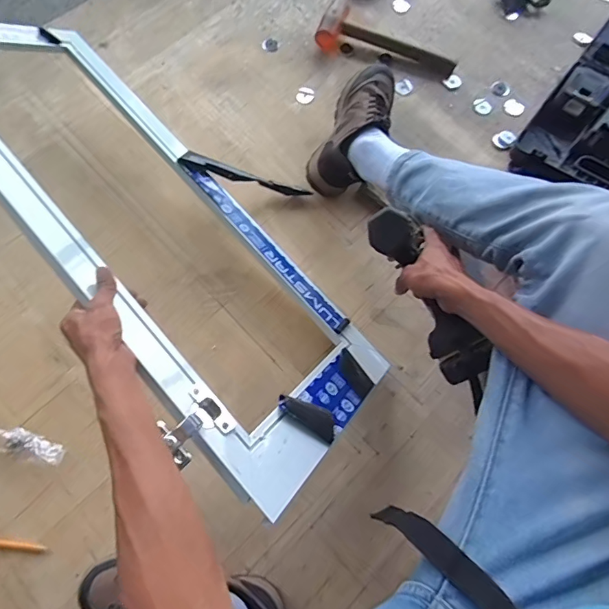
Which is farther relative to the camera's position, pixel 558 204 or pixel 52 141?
pixel 52 141

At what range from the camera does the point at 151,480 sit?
1.217ft

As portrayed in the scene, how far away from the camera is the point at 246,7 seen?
0.937 metres

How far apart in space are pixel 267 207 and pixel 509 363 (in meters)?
0.471

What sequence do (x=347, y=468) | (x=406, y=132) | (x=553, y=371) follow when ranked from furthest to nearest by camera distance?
(x=406, y=132), (x=347, y=468), (x=553, y=371)

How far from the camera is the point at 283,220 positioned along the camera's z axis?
2.605 ft

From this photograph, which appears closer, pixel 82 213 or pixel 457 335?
pixel 457 335

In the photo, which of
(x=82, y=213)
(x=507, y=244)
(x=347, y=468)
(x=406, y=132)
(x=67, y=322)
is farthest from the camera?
(x=406, y=132)

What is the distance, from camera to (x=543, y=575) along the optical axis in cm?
36.9

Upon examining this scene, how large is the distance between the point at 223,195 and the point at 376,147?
0.251 metres

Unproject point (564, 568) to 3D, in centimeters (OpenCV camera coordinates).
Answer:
(19.2, 19.6, 37.3)

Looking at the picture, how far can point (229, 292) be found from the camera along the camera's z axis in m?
0.737

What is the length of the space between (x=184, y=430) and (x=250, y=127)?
23.99 inches

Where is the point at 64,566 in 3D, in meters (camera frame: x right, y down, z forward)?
(-0.324, 0.350, 0.607)

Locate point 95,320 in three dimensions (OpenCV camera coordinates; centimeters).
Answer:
(-21.1, 1.5, 44.2)

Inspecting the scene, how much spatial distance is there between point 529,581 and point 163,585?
266 millimetres

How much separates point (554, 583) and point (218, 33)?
3.338ft

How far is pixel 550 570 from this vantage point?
0.371 m

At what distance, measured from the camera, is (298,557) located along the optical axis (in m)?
0.640

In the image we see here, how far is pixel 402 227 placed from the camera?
22.61 inches

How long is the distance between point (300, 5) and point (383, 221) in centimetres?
65.4

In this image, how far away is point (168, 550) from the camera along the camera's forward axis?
34.1 cm

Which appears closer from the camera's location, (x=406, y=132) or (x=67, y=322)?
(x=67, y=322)
